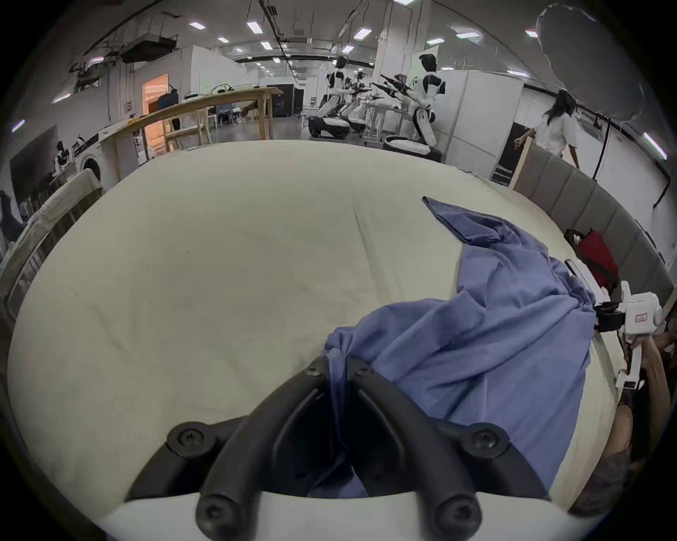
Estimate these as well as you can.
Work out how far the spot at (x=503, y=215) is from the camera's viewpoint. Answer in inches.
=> It's 19.4 in away.
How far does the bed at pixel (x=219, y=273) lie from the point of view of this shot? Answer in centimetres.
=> That's 20.3 cm.
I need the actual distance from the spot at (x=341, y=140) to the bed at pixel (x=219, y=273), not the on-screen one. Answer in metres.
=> Around 3.658 m.
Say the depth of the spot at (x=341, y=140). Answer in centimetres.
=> Close to 303.9 cm.
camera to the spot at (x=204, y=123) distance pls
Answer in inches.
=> The camera is 68.6 in from the spot at (x=204, y=123).
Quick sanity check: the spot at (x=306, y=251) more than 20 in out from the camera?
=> no
